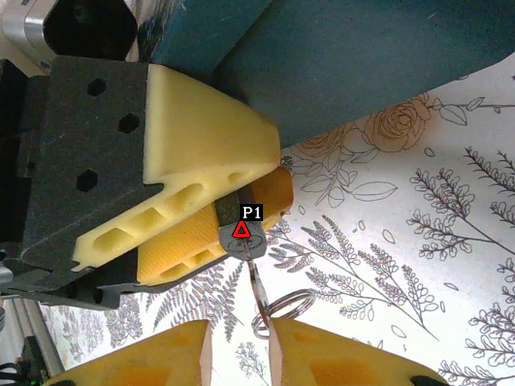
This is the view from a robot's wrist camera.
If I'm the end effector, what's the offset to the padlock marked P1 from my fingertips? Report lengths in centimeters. right: 0.0 centimeters, up: 2.1 centimeters, forward: 1.7 centimeters
